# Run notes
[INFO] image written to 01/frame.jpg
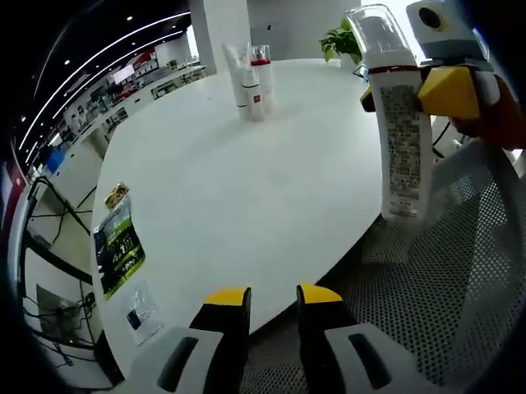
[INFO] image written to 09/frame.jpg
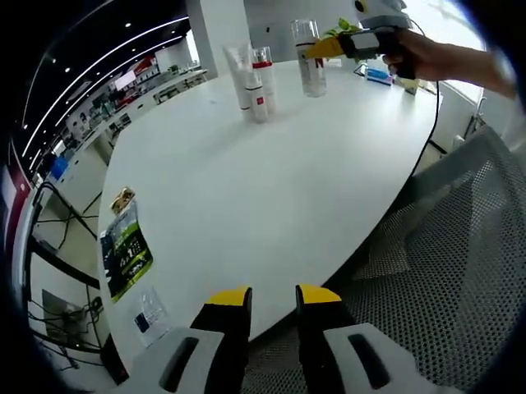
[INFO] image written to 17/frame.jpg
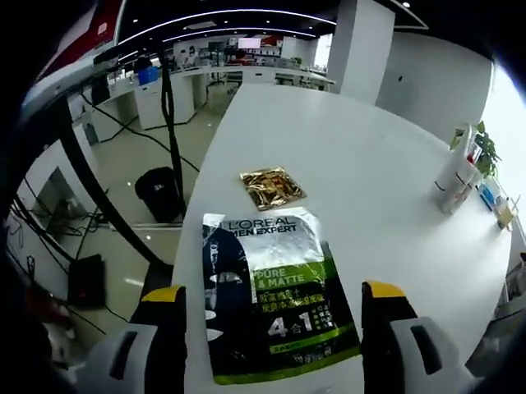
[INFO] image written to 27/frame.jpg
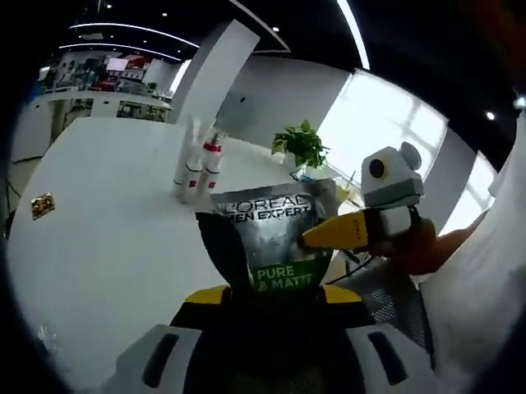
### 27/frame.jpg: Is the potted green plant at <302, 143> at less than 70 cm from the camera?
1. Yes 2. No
2

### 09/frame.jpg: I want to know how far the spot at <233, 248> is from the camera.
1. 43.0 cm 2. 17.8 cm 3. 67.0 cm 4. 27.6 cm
2

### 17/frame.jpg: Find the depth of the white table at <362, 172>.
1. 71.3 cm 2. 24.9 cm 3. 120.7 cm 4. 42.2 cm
2

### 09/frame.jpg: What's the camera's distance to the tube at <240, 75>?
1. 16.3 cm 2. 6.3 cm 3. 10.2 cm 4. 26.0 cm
4

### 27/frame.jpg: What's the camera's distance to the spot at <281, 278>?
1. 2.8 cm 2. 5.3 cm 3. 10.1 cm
3

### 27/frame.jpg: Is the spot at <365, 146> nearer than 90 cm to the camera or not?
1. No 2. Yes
1

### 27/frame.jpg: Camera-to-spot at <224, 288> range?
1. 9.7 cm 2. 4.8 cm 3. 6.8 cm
1

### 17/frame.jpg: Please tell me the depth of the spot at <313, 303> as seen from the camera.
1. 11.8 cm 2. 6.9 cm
1

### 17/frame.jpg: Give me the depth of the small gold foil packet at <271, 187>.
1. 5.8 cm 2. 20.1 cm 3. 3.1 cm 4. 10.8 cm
2

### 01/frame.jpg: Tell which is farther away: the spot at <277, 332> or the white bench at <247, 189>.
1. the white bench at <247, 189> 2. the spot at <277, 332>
1

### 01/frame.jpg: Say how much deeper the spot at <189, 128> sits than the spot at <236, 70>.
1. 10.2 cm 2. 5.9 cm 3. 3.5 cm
1

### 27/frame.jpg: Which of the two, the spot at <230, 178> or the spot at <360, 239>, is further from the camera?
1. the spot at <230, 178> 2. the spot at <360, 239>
1

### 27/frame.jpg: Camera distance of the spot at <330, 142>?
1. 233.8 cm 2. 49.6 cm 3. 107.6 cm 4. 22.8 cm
1

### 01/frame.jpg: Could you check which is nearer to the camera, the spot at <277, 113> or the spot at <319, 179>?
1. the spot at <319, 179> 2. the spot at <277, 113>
1

